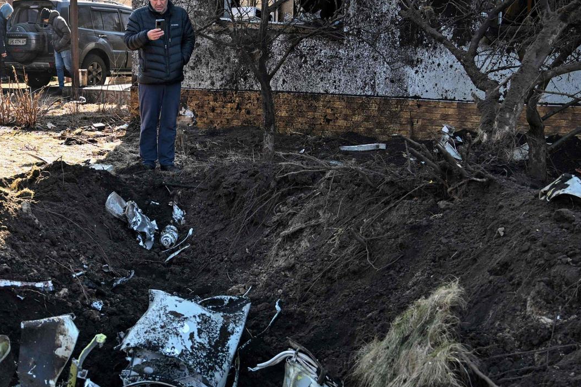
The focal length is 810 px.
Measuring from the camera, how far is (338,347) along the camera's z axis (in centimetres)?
478

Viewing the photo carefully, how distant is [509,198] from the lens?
17.0 ft

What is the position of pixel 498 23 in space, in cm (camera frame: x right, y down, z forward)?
(219, -180, 913)

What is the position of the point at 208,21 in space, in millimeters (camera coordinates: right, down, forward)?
(-1034, -2160, 10269)

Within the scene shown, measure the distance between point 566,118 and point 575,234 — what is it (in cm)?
532

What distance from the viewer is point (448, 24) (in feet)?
31.3

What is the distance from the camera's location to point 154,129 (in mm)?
8224

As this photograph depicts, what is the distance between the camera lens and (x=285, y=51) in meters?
10.3

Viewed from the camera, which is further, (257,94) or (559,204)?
(257,94)

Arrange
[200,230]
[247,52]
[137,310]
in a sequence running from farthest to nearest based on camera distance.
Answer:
[247,52] > [200,230] > [137,310]

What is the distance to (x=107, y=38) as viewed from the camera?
666 inches

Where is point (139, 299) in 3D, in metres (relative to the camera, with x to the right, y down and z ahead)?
(-1.01, 0.71, 5.32)

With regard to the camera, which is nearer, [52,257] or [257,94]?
[52,257]

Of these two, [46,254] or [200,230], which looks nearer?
[46,254]

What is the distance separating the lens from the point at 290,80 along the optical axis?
10.5m

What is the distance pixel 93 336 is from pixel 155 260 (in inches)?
59.6

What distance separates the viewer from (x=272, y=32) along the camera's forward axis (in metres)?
10.1

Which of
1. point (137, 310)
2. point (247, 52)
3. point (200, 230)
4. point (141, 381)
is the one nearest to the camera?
point (141, 381)

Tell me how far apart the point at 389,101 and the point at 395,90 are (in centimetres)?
15

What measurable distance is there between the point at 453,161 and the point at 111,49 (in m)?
12.7

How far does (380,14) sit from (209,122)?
2.63 m

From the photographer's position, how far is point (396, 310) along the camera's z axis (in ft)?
15.4

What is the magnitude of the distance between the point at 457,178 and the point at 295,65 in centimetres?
517
